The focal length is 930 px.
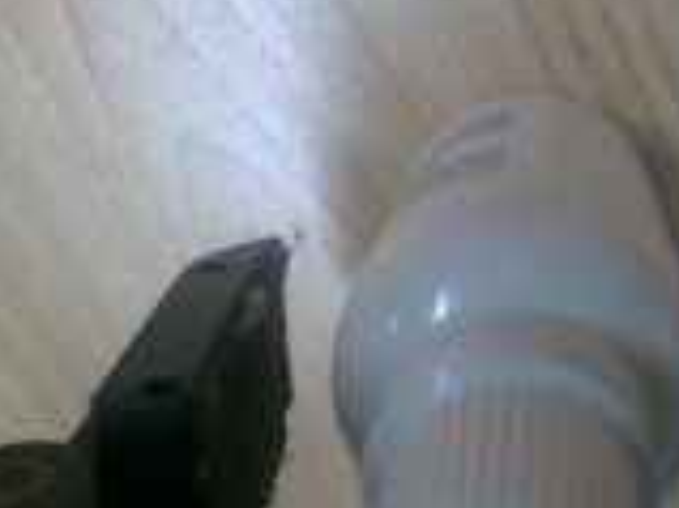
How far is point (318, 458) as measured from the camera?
140mm

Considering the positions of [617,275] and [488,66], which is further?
[488,66]

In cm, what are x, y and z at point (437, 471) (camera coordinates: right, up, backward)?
(0.6, -1.4, -5.7)

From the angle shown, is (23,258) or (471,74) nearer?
(471,74)

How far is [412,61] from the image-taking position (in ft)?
0.379

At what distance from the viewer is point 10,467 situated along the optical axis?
2.76 inches

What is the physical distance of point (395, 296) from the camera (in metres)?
0.069

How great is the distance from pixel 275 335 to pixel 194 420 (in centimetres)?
2.5

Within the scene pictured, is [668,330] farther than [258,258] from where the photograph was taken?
No

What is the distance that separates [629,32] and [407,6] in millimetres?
27

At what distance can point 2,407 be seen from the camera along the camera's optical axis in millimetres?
147

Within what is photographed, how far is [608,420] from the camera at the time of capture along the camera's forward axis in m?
0.059

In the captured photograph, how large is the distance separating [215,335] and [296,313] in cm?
5.0

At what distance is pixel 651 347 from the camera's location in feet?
0.212

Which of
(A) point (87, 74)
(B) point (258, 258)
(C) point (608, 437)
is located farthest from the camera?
(A) point (87, 74)

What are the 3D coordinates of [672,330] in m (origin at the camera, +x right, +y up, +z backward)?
(0.024, -0.006, -0.065)

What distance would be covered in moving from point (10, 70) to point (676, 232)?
9.0 centimetres

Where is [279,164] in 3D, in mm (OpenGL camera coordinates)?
(-8, 12, -124)

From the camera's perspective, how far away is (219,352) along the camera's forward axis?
3.12 inches

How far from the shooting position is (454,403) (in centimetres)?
6.0

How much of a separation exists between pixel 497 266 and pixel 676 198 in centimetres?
5.9

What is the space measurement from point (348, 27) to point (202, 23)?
0.019 m

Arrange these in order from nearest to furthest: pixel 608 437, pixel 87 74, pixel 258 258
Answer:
1. pixel 608 437
2. pixel 258 258
3. pixel 87 74
